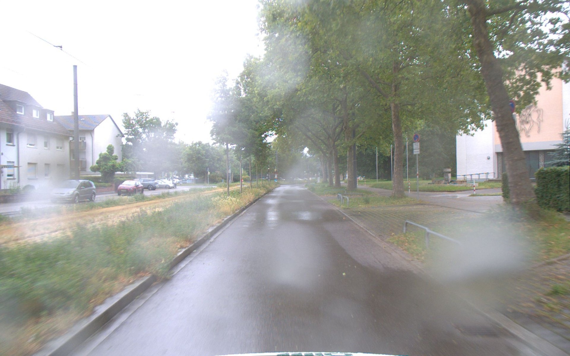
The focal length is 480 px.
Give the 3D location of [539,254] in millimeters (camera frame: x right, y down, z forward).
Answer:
(4450, 1360, 8545)

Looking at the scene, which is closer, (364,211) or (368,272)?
(368,272)

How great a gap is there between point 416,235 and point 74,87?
133ft

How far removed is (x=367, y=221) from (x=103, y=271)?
10.5 metres

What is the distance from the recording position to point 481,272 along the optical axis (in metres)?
7.18

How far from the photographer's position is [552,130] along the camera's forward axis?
180 ft

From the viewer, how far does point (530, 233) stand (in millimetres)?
10620

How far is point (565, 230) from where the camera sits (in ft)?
34.7

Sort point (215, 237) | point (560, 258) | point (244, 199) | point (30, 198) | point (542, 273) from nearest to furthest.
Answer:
point (542, 273), point (560, 258), point (215, 237), point (244, 199), point (30, 198)

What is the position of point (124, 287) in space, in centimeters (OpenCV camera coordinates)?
(-206, 133, 598)

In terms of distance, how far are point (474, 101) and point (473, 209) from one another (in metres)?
4.12

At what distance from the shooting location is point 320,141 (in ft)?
207

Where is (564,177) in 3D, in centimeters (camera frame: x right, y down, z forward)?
(945, 8, 1650)

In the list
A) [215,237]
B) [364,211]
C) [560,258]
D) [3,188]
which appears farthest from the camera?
[3,188]

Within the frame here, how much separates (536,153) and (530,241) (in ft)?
173

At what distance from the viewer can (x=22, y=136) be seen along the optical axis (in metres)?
44.2

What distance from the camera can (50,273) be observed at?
5248 millimetres

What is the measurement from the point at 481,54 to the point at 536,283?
734cm

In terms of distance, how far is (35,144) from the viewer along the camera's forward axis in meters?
46.7

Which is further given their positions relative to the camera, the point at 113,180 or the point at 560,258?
the point at 113,180

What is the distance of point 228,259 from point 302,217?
336 inches

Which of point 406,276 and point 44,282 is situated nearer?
point 44,282

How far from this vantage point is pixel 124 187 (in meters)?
48.3
